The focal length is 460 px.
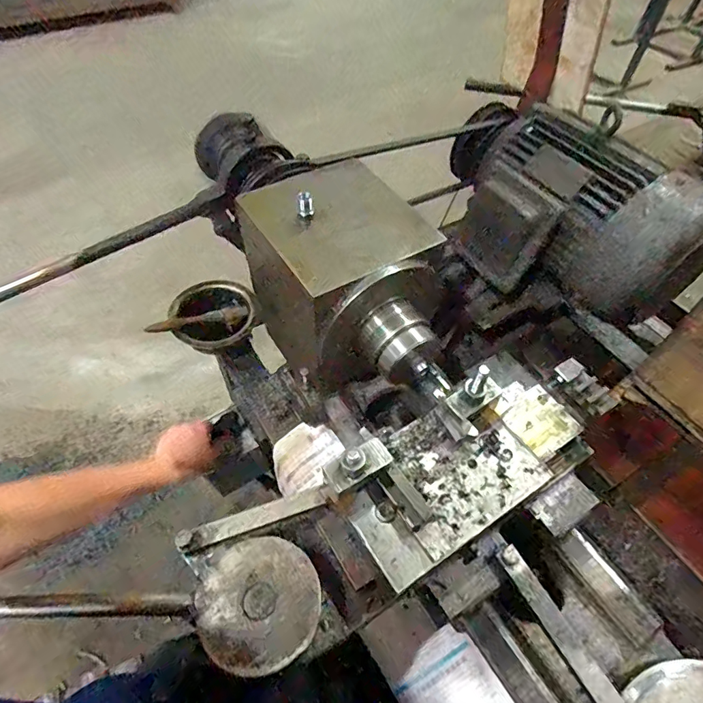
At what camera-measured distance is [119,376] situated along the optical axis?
1.565m

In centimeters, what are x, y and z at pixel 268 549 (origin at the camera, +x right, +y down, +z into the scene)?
(-7.2, 17.2, 39.8)

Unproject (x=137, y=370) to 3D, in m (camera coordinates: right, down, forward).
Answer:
(-0.738, 0.065, 1.576)

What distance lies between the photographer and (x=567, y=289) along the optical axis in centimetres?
59.1

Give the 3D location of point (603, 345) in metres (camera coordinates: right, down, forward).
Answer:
(0.321, -0.007, 0.583)

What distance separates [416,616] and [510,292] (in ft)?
1.364

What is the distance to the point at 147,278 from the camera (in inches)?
72.74

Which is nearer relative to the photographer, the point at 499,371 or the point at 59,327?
the point at 499,371

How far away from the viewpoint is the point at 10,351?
1.598 m

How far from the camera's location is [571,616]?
1.429 feet

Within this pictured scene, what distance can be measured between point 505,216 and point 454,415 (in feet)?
0.976

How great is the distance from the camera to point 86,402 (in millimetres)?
1504

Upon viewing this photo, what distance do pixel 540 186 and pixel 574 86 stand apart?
363mm

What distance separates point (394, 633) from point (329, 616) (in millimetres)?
147

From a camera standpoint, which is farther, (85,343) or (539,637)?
(85,343)

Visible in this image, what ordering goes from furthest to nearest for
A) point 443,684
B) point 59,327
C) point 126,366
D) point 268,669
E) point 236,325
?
point 59,327 > point 126,366 > point 236,325 > point 443,684 > point 268,669

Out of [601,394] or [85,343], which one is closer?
[601,394]

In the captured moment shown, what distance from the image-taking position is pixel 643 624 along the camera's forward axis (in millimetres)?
413

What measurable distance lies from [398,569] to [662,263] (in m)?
0.462

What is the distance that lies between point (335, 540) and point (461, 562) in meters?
0.116

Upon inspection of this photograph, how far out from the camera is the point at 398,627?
1.625 ft

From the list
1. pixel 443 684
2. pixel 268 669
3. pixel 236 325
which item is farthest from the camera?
pixel 236 325

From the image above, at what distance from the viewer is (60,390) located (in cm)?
152.7
